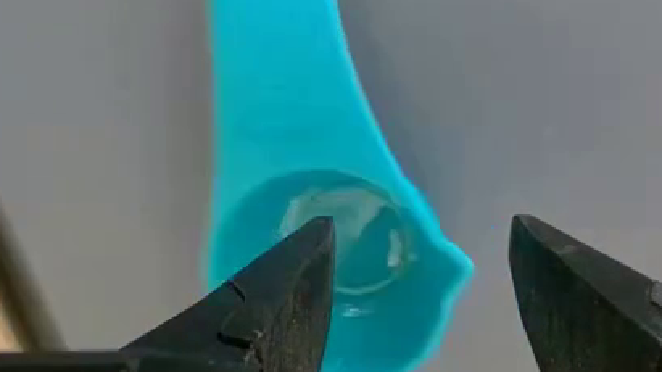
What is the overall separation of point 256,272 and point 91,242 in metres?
0.15

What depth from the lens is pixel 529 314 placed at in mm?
97

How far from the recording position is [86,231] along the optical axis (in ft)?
0.69

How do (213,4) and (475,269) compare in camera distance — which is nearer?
(213,4)

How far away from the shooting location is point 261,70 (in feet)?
0.45

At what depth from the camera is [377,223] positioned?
151 mm

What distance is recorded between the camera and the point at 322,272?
0.301 feet

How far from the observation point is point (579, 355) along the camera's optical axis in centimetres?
7.9

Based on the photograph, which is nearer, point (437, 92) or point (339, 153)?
point (339, 153)

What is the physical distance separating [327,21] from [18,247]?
0.537ft

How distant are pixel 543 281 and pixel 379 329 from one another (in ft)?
0.24

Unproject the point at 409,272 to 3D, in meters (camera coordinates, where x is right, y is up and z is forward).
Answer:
(0.022, -0.024, 0.149)

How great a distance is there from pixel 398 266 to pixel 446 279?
0.052 ft

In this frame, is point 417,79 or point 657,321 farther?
point 417,79

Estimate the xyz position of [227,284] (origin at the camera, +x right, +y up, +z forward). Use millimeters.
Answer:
(-14, -14, 78)

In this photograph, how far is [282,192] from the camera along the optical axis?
14.6 cm

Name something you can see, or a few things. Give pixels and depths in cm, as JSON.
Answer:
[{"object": "teal cup", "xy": [247, 216], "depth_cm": 14.7}]

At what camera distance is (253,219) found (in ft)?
0.49
